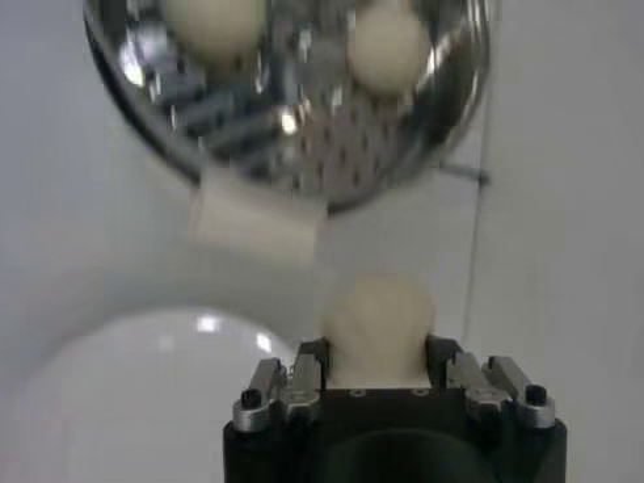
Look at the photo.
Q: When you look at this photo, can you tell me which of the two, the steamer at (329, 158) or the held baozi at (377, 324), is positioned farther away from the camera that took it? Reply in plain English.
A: As for the steamer at (329, 158) and the held baozi at (377, 324), the farther away is the steamer.
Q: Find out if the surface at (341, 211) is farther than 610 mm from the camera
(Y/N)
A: N.
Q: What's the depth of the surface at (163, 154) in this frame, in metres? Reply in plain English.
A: Measured from the camera, the surface at (163, 154) is 0.311 m away.
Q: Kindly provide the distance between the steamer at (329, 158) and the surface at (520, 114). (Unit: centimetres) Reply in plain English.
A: The distance of the steamer at (329, 158) from the surface at (520, 114) is about 37.1 cm.
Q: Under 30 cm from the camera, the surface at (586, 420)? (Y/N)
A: N.
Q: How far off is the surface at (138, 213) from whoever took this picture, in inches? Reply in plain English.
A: The surface at (138, 213) has a depth from the camera of 17.9 in.
